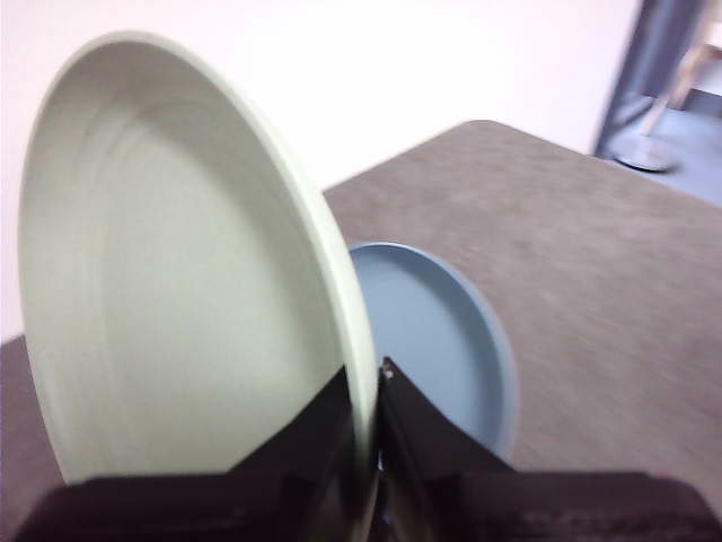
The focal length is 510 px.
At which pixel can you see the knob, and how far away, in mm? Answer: I don't see any knob in this image.
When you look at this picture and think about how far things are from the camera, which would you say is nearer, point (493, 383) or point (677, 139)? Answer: It's point (493, 383).
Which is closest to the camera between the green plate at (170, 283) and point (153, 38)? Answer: Should be point (153, 38).
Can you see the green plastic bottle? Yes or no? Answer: No.
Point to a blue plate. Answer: (434, 339)
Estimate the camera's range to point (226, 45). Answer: 538 mm, roughly.
